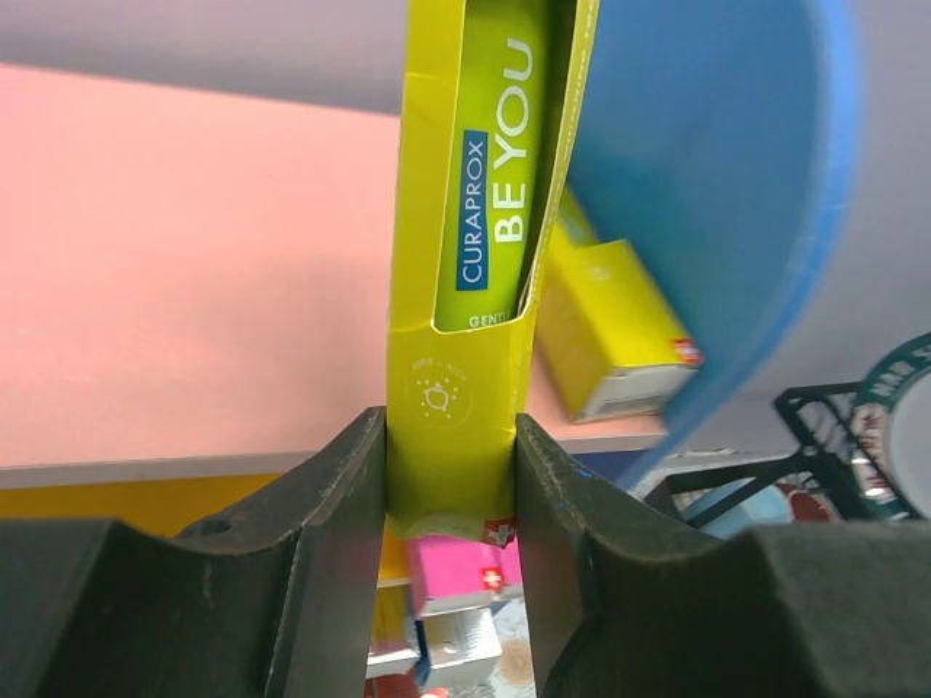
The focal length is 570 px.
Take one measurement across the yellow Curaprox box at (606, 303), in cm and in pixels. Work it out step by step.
Physical size ≈ 4.7 cm
Endpoints: (541, 345), (648, 276)
Size in pixels = √((648 - 541)² + (345 - 276)²) = 127 px
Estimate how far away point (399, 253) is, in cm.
11.5
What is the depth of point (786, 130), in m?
0.162
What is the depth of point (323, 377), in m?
0.188
